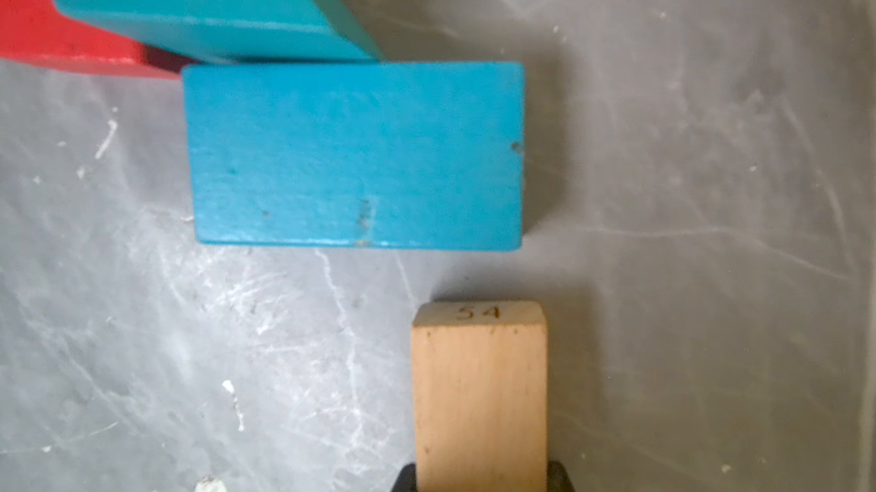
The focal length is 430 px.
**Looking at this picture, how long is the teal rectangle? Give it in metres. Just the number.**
0.059

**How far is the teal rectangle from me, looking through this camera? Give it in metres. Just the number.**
0.074

